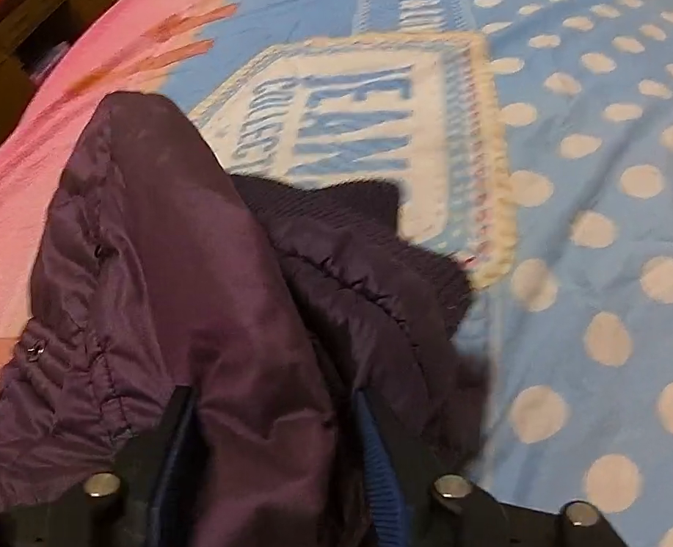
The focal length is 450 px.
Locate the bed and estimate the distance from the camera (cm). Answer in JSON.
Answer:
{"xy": [637, 189], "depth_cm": 25.7}

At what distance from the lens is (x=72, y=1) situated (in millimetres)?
1486

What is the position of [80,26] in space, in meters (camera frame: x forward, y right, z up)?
(1.578, -1.133, 1.168)

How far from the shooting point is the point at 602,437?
0.622 feet

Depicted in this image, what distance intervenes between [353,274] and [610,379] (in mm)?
171

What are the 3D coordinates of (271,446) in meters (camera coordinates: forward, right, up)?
(0.095, -0.014, -0.039)

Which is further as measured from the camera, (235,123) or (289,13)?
(289,13)

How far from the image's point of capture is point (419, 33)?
1.396 feet

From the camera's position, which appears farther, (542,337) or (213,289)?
(542,337)

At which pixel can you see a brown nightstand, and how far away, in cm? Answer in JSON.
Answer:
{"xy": [6, 49], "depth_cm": 120.9}

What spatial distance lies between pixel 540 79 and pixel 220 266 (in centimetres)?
35.2

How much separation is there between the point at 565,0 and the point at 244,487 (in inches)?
22.19

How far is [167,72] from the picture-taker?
53.4 cm

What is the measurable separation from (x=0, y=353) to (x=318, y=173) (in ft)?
1.15

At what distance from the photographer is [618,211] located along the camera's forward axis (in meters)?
0.25

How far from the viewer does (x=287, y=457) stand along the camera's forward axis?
9.4cm

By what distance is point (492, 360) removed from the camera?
0.767 ft

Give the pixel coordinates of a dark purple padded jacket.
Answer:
(197, 306)

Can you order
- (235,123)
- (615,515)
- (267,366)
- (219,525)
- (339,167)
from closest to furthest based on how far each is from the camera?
(219,525) < (267,366) < (615,515) < (339,167) < (235,123)

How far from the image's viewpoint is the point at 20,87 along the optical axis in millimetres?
1307
